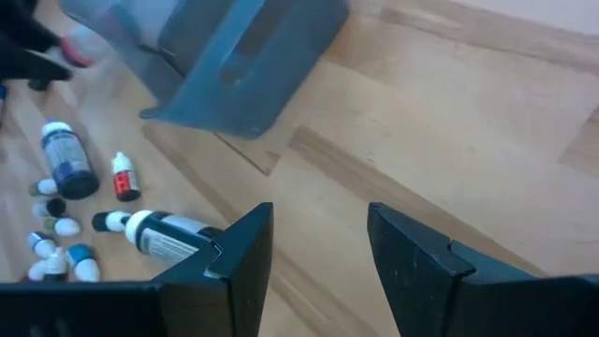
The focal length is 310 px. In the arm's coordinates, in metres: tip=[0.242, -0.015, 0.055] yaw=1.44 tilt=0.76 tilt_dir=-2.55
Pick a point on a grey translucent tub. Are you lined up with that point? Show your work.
Grey translucent tub: at (234, 56)
Where the gripper would land, going straight down: (384, 220)
Offset right in the picture ≈ -0.051 m
Offset up in the picture ≈ 0.080 m
Picture right, in the arm's axes = (cos(yaw), sin(yaw)) = (cos(1.44), sin(1.44)) = (0.130, 0.991)
Picture up, in the arm's axes = (-sin(yaw), cos(yaw)) = (-0.991, 0.130)
Move = offset right × picture right + offset up × picture up = -0.051 × (0.130, 0.991) + 0.080 × (-0.991, 0.130) = (-0.086, -0.040) m
Goal = tip + move = (0.242, -0.015) + (-0.086, -0.040) = (0.156, -0.055) m
Length of the move = √((-0.086)² + (-0.040)²) = 0.095 m
Lined up (within 0.02 m)? 0.095 ≥ 0.02, so no
